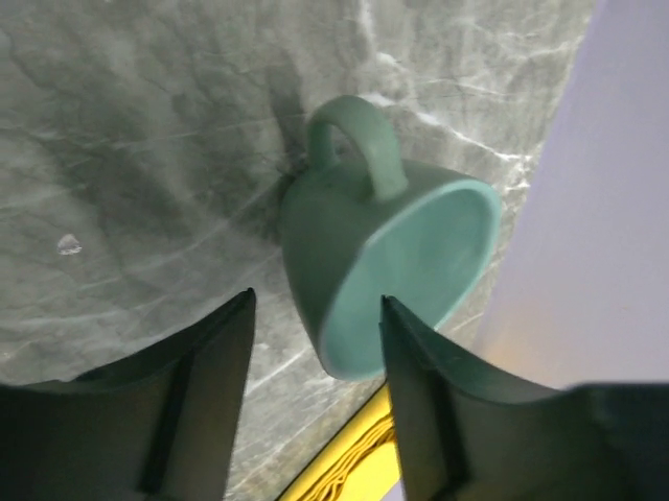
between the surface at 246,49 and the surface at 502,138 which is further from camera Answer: surface at 502,138
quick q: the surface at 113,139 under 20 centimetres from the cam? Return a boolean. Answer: true
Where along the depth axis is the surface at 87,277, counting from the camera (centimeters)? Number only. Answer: 13.3
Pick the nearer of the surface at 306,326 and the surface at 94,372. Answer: surface at 94,372
